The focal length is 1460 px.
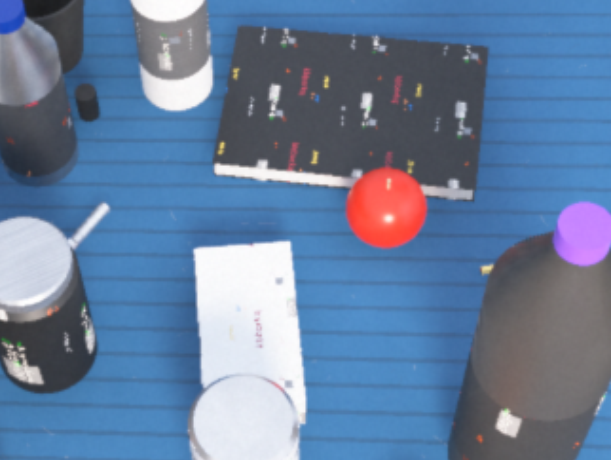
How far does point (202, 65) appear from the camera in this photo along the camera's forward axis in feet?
3.933

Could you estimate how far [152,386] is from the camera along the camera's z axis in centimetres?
109.5

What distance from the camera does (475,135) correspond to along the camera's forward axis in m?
1.197

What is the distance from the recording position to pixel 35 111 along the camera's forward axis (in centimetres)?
110.6

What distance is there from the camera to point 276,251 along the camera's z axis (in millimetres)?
1117

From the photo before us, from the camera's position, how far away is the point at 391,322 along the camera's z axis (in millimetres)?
1127
